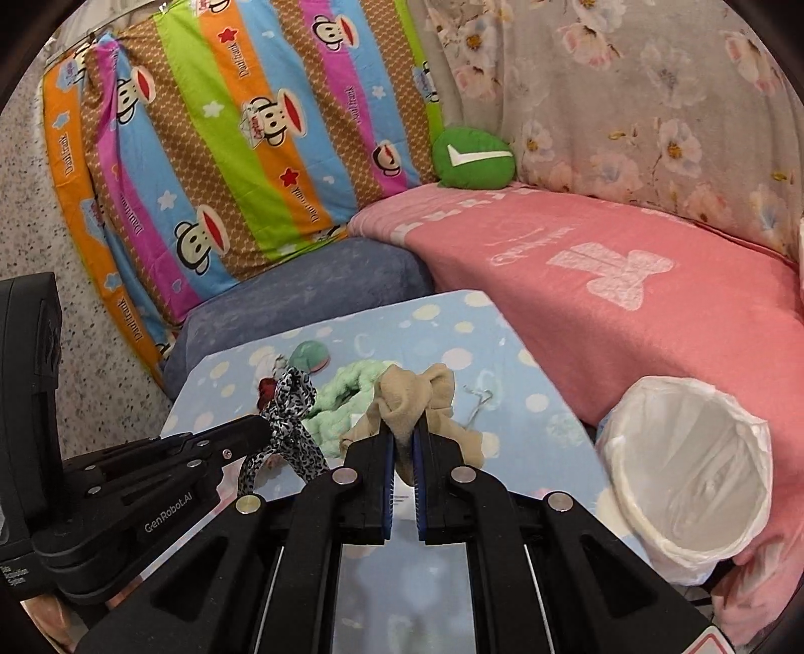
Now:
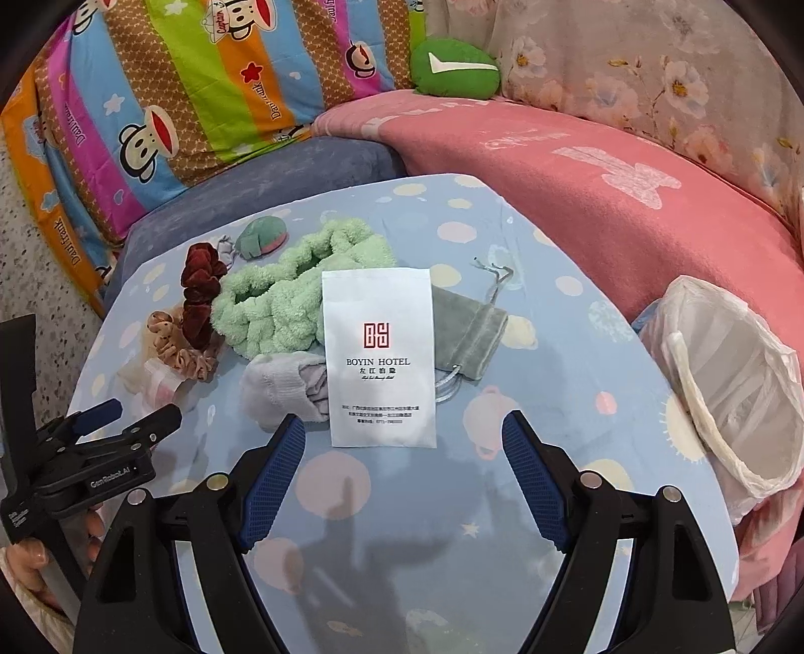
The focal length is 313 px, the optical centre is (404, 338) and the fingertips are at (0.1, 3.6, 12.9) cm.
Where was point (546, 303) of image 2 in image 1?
[514, 419]
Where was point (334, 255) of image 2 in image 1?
[360, 393]
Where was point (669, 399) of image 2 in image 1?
[603, 491]
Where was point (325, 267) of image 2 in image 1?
[354, 404]
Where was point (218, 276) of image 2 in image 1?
[282, 403]
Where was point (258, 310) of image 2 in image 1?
[310, 429]
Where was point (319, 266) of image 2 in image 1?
[350, 402]
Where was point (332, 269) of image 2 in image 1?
[358, 408]
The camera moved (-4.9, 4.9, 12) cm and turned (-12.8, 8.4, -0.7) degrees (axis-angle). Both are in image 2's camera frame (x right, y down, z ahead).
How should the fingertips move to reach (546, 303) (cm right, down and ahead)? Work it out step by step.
Match in image 1: (514, 419)
Lens distortion: small
With the camera's turn undone = (514, 419) rotated by (12.8, -8.4, 0.7) degrees = (461, 347)
Shift in x = 461 − 546 = -85 px
Pixels from centre = 461 − 404 = 57 px
Depth = (focal length × move right − pixels from centre × move ahead) ÷ shift = (313 × (-4.9) − 57 × 12) ÷ (-85) = (-1533.7 − 684) ÷ (-85) = -2217.7 ÷ (-85) = 26.1 cm
Right of the camera ≈ 12.9 cm
Down from the camera ≈ -3.2 cm
From the fingertips = (right, down, depth) − fingertips = (12.9, -3.2, 26.1) − (0.1, 3.6, 12.9) = (12.8, -6.8, 13.2) cm
Is that point where the fingertips would close? no
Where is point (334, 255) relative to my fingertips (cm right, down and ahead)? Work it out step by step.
Match in image 1: (360, 393)
Lens distortion: too large to triangulate
Depth ≈ 23.7 cm
Right of the camera ≈ -5.5 cm
Down from the camera ≈ -6.6 cm
From the fingertips = (right, down, depth) − fingertips = (-5.5, -6.6, 23.7) − (0.1, 3.6, 12.9) = (-5.6, -10.2, 10.8) cm
Is that point where the fingertips would close? no
